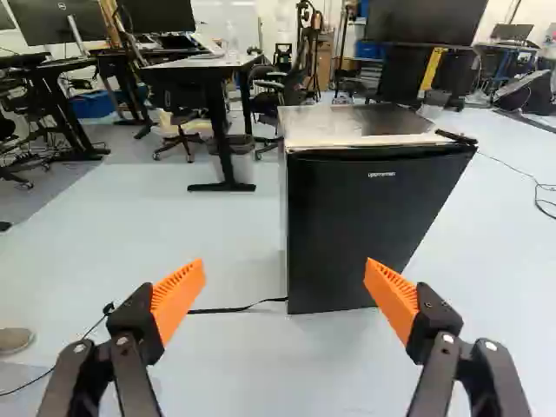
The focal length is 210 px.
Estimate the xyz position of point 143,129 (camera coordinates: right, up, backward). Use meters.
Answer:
(-1.954, 1.207, -2.801)

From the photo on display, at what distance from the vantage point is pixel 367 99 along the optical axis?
3991 millimetres

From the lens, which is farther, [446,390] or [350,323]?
[350,323]

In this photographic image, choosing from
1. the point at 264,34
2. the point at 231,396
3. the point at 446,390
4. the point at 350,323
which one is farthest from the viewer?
the point at 264,34

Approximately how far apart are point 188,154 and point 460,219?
97.96 inches

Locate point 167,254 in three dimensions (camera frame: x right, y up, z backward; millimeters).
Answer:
(-722, -223, -1247)

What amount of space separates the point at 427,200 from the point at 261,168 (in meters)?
1.64

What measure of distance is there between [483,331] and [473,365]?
1.23 metres

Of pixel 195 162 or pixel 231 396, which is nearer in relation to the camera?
pixel 231 396

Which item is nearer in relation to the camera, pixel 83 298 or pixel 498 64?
pixel 83 298

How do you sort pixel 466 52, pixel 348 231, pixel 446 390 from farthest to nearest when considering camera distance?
pixel 466 52 → pixel 348 231 → pixel 446 390

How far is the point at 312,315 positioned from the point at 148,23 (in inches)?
100.26

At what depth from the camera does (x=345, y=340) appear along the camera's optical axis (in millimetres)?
892

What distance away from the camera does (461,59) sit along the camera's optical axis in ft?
11.02

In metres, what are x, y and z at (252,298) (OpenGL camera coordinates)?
(-0.172, -0.407, -1.037)

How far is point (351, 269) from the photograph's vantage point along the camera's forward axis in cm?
77.1

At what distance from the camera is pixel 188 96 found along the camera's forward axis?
1.75m

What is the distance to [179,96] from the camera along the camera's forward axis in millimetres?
1696

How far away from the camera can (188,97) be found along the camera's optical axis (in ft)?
5.79

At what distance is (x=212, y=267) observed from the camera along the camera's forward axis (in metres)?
1.18

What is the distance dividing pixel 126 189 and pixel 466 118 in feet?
16.21

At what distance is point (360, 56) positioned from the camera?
4.10 m

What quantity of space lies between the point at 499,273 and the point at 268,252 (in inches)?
52.44
